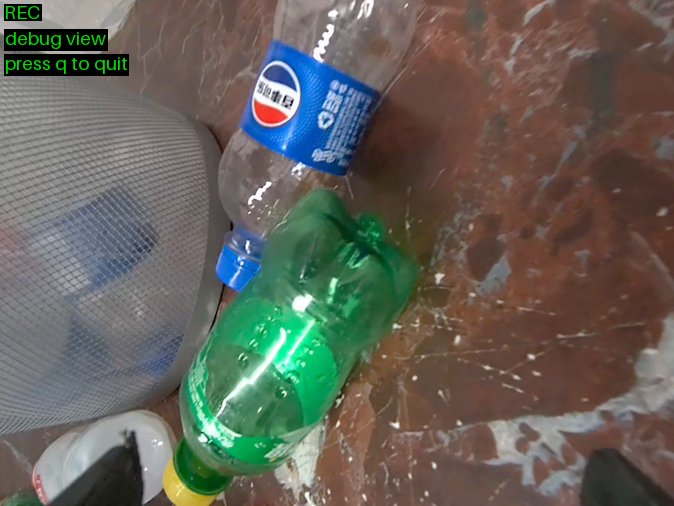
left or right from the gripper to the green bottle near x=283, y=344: Left.
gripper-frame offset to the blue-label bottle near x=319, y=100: Left 0.01 metres, up 0.03 metres, forward 0.14 metres.
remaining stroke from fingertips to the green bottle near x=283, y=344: 0.08 metres.
